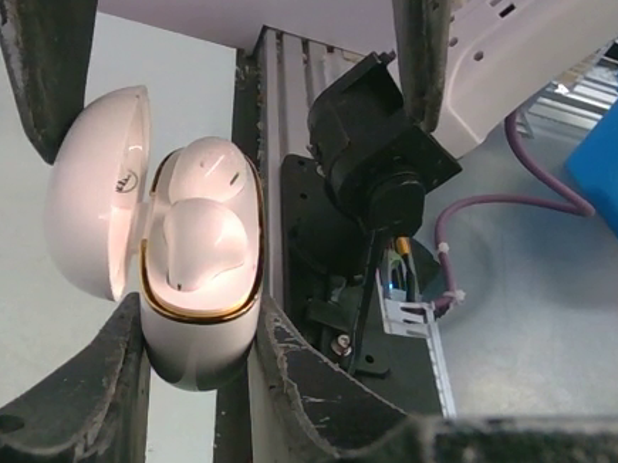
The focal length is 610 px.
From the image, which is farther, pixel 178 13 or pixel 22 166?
pixel 178 13

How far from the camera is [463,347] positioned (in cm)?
46.6

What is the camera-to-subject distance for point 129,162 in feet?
0.357

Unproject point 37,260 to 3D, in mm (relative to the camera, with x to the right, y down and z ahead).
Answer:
(-175, 19, 372)

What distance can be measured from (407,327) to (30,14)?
385 mm

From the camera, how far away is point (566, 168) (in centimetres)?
69.4

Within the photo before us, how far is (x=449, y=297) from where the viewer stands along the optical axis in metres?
0.482

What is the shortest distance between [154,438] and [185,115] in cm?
29.0

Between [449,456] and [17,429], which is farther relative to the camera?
[17,429]

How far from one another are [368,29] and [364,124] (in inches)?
14.20

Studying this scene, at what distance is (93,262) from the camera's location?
3.71 inches

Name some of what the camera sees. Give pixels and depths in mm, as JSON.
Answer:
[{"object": "lid", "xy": [98, 195], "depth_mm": 96}, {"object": "white charging case", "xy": [195, 365], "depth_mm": 108}]

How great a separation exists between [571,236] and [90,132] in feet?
1.909

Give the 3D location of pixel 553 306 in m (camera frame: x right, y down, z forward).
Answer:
(0.197, 0.061, 0.536)

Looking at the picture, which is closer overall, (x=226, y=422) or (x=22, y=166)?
(x=226, y=422)

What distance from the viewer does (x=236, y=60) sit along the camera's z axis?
2.007 ft

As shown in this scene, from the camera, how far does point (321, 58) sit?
67.0 centimetres

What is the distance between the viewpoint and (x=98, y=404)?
7.8 cm
